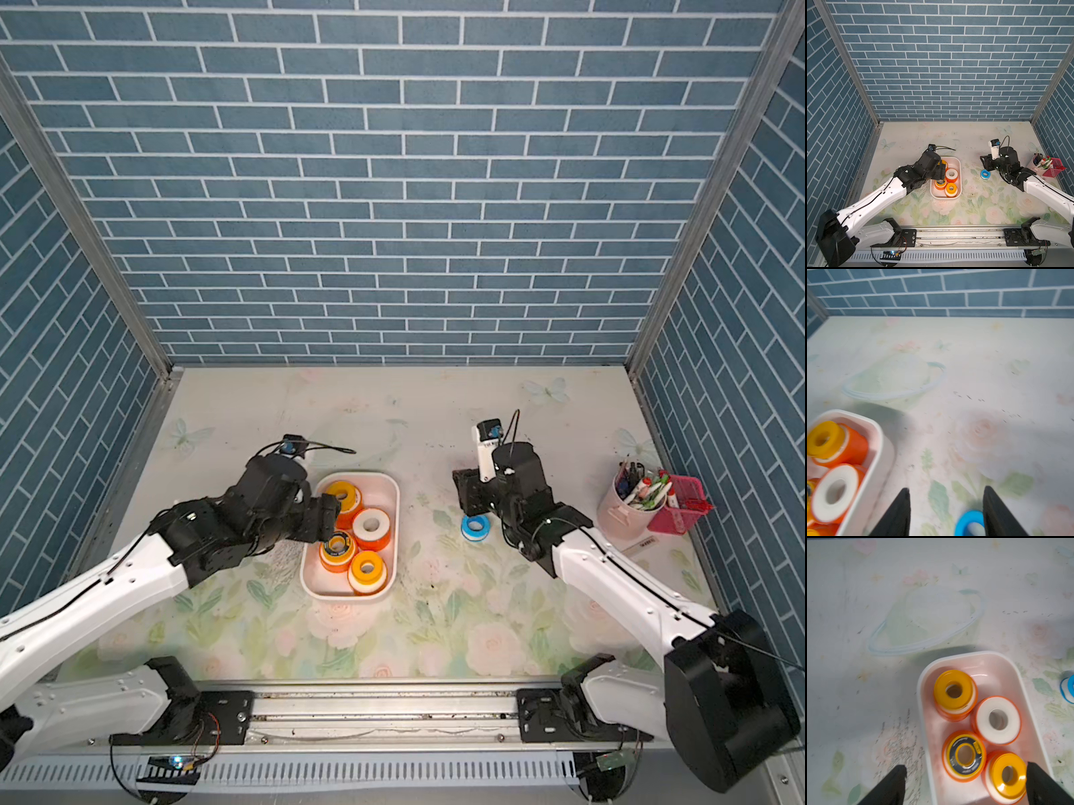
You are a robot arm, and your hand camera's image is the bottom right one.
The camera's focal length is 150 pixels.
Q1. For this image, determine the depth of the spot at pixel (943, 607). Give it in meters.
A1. 0.35 m.

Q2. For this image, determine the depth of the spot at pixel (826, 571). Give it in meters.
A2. 0.39 m.

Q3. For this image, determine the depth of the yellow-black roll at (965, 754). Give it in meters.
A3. 0.22 m.

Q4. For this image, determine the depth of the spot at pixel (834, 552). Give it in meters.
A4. 0.41 m.

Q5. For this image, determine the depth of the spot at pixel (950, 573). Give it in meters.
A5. 0.39 m.

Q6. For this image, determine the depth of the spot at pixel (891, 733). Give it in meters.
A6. 0.27 m.

